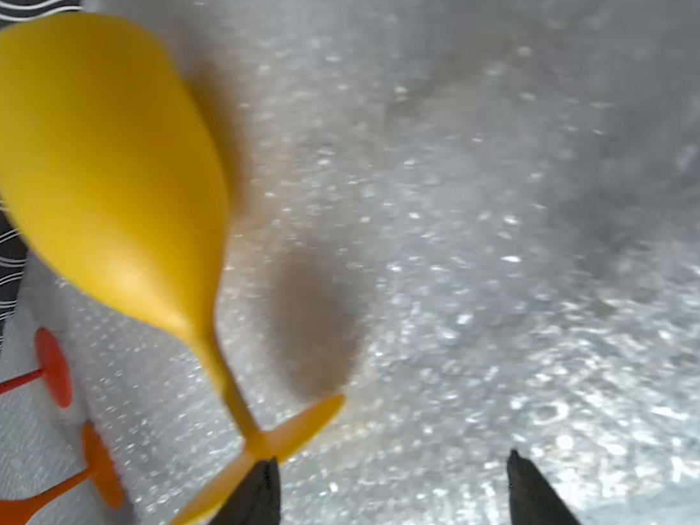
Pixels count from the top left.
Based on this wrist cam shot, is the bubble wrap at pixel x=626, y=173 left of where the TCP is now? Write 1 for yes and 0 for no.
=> 0
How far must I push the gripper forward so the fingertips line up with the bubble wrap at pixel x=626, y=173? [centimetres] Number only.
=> 5.3
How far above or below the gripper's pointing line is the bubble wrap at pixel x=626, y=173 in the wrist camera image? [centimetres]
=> 5.1 up
